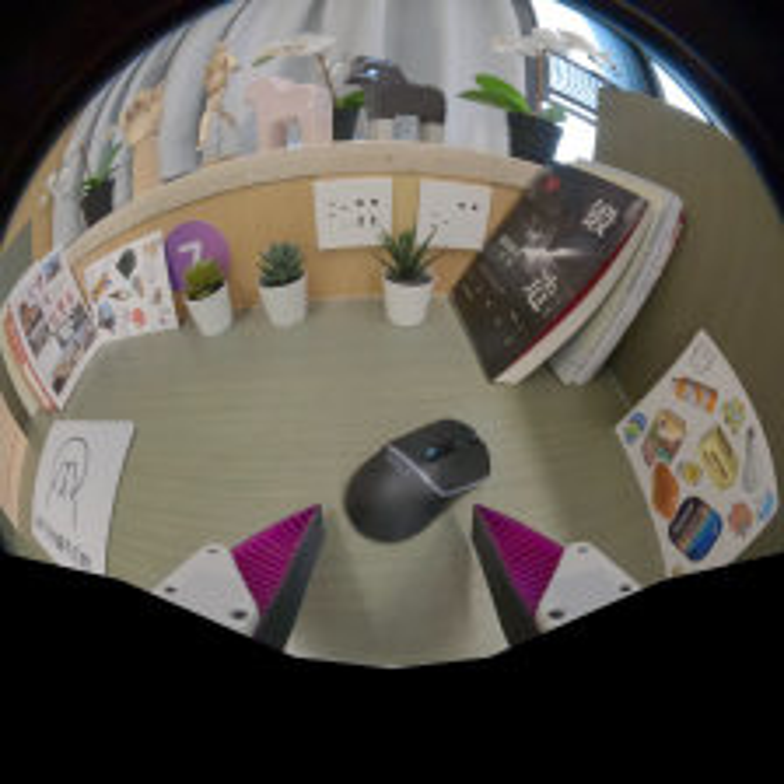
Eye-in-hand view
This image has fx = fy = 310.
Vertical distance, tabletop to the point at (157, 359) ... 0.0 cm.
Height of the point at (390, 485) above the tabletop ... 3.6 cm.
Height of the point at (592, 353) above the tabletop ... 4.4 cm.
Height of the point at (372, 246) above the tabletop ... 7.5 cm.
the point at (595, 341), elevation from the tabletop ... 6.0 cm.
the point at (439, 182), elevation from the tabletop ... 15.8 cm.
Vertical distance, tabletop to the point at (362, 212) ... 11.8 cm.
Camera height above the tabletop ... 20.5 cm.
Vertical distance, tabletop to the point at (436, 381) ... 0.0 cm.
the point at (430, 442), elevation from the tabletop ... 3.5 cm.
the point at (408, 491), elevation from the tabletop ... 3.6 cm.
